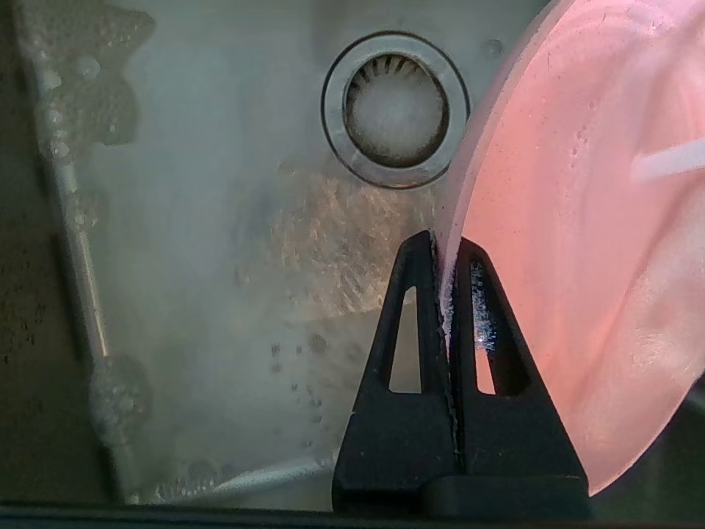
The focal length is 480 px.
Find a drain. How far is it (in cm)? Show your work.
Location: (395, 109)
Endpoints: (361, 178), (424, 41)
Apparent size = sqrt((424 - 361)^2 + (178 - 41)^2) = 151 px
Real size ≈ 11.6 cm
Depth = focal length * real size / apparent size = 480 * 11.6 / 151 = 36.9 cm
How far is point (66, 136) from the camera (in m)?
0.303
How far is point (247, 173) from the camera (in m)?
0.340
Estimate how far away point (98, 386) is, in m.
0.325
